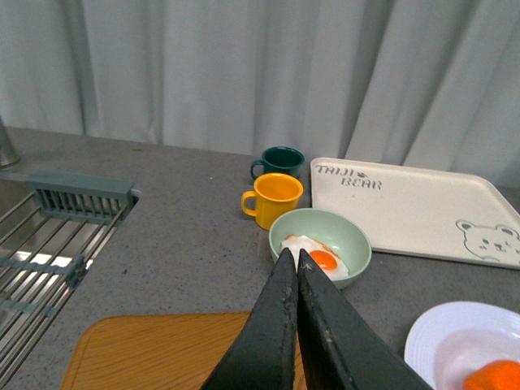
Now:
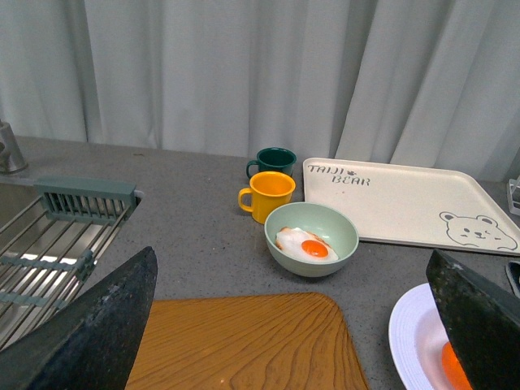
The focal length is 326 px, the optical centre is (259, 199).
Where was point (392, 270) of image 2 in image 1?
[405, 284]
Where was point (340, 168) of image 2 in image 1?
[349, 169]
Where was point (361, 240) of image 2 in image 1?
[373, 251]
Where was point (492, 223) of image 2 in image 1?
[513, 234]
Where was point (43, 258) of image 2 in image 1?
[35, 258]
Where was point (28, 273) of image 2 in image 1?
[17, 275]
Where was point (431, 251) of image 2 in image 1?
[447, 264]
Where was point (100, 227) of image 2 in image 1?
[95, 226]
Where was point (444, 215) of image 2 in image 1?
[461, 224]
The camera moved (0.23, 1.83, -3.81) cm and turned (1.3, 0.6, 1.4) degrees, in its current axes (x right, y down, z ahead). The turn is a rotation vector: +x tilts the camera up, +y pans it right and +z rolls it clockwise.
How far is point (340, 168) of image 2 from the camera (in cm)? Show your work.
Match in image 1: (349, 169)
Lens distortion: small
Corrected for the turn = (349, 169) rotated by (-1.3, -0.6, -1.4) degrees = (345, 174)
Parallax in y = 174 - 168 = 6 px, too small to triangulate
Depth ~ 74.4 cm
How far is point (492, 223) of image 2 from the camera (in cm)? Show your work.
Match in image 1: (513, 234)
Lens distortion: small
Corrected for the turn = (513, 234) rotated by (-1.3, -0.6, -1.4) degrees = (509, 235)
Parallax in x = 509 - 492 = 17 px
Pixels from centre = 509 - 259 = 250 px
Depth = (focal length * move right - pixels from centre * move ahead) / parallax = (326 * 0.23 - 250 * (-3.81)) / 17 = (74.98 - (-952.5)) / 17 = 1027.48 / 17 = 60.4 cm
